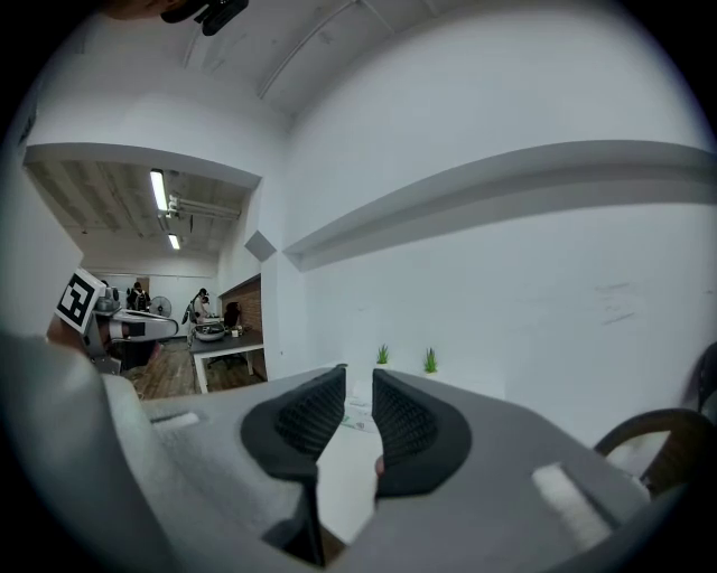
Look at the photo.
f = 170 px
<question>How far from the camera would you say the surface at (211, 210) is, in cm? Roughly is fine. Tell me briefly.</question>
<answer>The camera is separated from the surface at (211, 210) by 250 cm.</answer>
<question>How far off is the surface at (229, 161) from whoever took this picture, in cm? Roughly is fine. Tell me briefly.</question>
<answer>Measured from the camera, the surface at (229, 161) is 96 cm away.</answer>
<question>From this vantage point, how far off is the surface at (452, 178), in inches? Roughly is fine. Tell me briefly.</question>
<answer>Seen from the camera, the surface at (452, 178) lies at a depth of 19 in.</answer>
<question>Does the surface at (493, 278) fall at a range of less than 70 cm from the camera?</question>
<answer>Yes.</answer>
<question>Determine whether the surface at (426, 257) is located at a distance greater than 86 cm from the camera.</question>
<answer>No.</answer>
